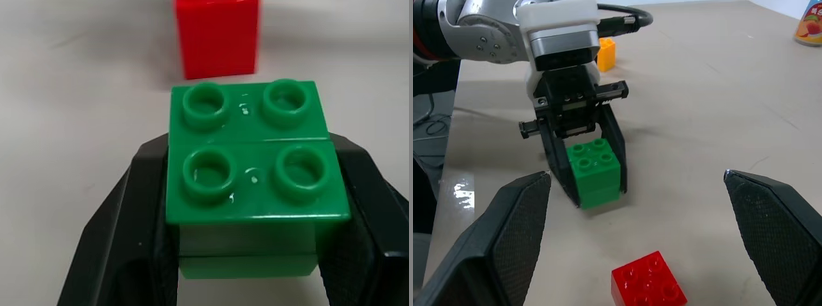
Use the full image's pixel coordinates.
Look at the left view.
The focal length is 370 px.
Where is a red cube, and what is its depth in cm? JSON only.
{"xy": [218, 13], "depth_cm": 13.2}
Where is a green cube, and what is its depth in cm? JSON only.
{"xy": [256, 170], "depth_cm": 6.8}
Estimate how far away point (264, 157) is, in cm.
7.0
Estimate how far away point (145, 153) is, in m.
0.080
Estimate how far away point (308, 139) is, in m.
0.072
